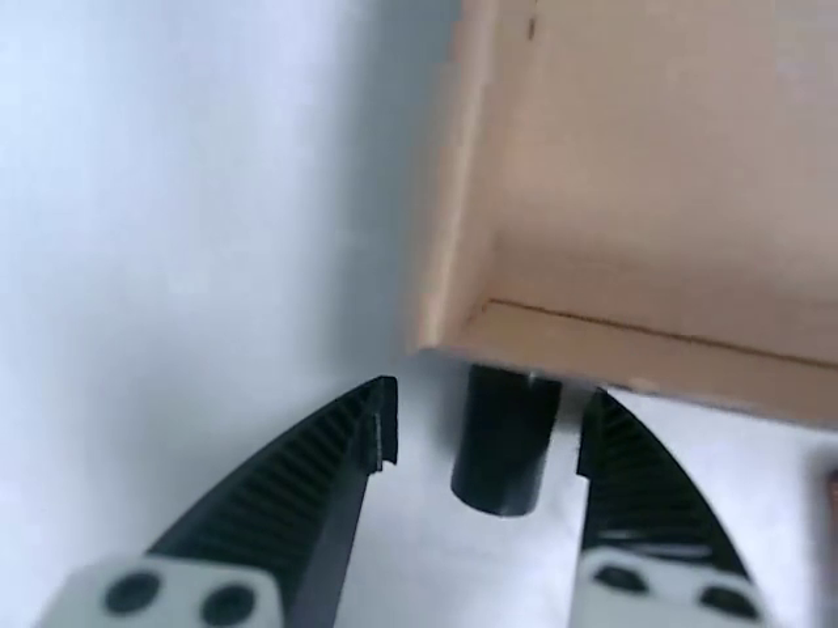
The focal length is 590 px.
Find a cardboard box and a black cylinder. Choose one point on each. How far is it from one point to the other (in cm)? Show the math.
Cardboard box: pixel (640, 170), depth ≈ 11.3 cm
Black cylinder: pixel (504, 446), depth ≈ 11.2 cm
Difference across the image ≈ 5.8 cm
Depth difference = 11.3 − 11.2 = 0.1 cm
Total distance = √(difference across the image² + depth difference²) = √(5.8² + 0.1²) = 5.8 cm
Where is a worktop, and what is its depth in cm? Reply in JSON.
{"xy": [172, 198], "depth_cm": 13.4}
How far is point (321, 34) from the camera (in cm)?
12.0
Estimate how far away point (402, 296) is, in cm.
12.7
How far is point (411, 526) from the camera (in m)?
0.138
